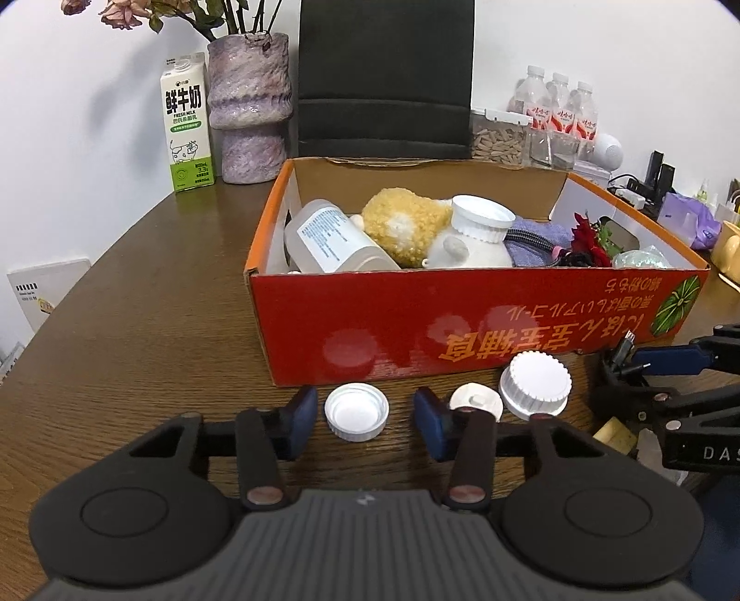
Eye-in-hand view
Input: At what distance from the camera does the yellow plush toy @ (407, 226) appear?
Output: About 238 millimeters
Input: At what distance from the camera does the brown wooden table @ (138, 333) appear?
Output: About 213 millimeters
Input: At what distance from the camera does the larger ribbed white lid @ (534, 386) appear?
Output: About 161 millimeters
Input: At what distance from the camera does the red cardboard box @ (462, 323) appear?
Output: About 161 millimeters
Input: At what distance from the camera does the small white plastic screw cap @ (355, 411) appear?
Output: About 160 millimeters
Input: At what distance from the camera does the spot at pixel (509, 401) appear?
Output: About 167 millimeters
